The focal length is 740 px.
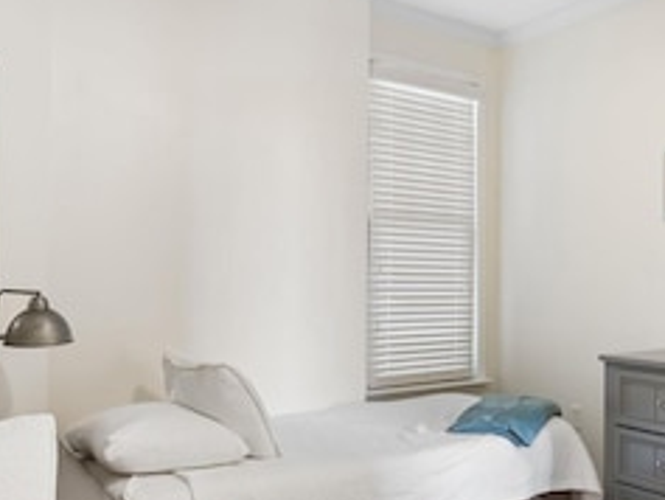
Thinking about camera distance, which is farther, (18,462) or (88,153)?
(88,153)

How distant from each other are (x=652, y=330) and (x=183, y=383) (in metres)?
2.22

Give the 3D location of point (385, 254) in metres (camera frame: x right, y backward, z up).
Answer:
(0.35, -4.29, -0.03)

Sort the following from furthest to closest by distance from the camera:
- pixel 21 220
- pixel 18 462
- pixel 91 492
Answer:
pixel 21 220 → pixel 91 492 → pixel 18 462

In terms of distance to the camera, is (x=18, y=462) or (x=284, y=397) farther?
(x=284, y=397)

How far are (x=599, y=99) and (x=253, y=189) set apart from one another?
1888 millimetres

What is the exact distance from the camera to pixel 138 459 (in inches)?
100

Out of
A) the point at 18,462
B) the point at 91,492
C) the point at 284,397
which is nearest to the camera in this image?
the point at 18,462

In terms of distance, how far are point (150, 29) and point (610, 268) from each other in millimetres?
2513

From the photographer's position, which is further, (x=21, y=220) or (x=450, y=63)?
(x=450, y=63)

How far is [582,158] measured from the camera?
3994 mm

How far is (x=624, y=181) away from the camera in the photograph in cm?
371

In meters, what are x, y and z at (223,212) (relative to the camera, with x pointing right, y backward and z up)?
(-0.46, -3.78, 0.17)

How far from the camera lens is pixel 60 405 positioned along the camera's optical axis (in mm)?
3396

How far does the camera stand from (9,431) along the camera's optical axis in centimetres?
169

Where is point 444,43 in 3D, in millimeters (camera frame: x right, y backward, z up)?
(718, -4494, 1239)

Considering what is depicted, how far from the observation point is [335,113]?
13.2 feet

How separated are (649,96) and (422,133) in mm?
1362

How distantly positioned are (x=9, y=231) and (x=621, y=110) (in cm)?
285

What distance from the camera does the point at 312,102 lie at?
399 centimetres

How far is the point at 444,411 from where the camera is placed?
11.6 feet

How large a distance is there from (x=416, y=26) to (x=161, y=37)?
147cm

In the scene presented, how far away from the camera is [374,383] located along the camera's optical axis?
4224 millimetres
